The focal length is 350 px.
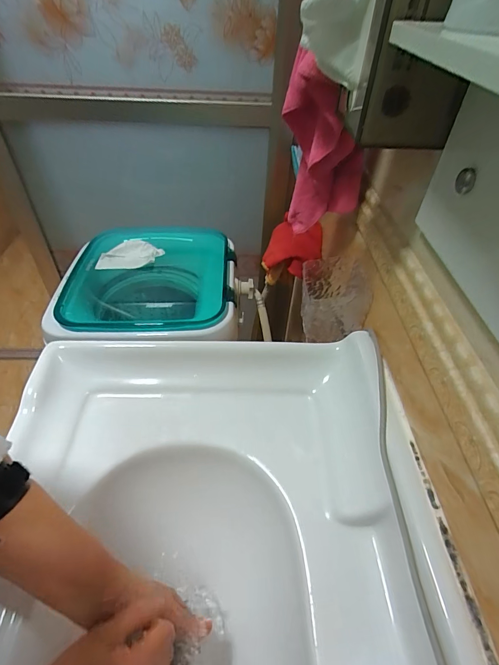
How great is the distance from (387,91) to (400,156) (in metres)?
0.171

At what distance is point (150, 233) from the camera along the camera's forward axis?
929mm

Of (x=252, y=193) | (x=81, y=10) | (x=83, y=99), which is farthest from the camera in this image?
(x=252, y=193)

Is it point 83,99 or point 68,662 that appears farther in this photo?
point 83,99

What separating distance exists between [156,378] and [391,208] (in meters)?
0.419

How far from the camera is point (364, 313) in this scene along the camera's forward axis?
21.93 inches

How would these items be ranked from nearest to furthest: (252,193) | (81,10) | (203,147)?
(81,10), (203,147), (252,193)

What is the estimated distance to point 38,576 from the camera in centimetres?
30.9

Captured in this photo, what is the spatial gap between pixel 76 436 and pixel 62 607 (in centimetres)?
20.6

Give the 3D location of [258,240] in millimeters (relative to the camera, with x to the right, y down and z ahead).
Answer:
(35, -371, 1421)

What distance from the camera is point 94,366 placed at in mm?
522

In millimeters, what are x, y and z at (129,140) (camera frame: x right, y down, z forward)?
(-341, -545, 1006)

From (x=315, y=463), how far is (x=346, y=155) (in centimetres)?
45.4

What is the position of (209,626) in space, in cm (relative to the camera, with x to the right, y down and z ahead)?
(-4.2, 31.3, 37.6)

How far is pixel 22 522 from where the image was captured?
0.305m

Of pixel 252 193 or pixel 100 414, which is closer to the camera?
pixel 100 414

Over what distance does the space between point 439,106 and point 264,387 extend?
38.4 centimetres

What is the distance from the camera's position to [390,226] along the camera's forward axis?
0.491 meters

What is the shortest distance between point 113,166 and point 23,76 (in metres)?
0.284

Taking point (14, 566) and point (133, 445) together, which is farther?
point (133, 445)

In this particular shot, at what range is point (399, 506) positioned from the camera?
1.211 ft

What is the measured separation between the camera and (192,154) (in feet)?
3.465

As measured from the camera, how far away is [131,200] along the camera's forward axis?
3.974ft
